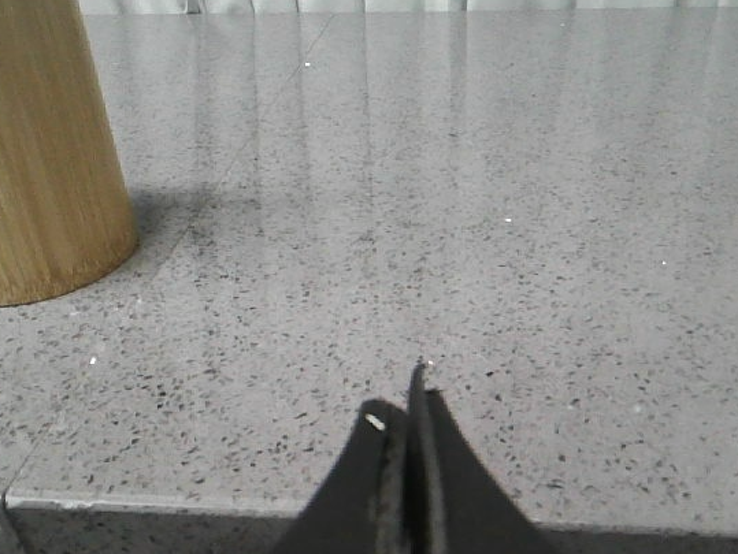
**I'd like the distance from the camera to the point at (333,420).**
20.7 cm.

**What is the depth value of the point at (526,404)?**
20.8 cm.

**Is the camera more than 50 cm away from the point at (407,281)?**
No.

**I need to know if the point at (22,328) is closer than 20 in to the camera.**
Yes.

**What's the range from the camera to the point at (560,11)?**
68.6 cm.

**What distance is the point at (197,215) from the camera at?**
32.9 cm.

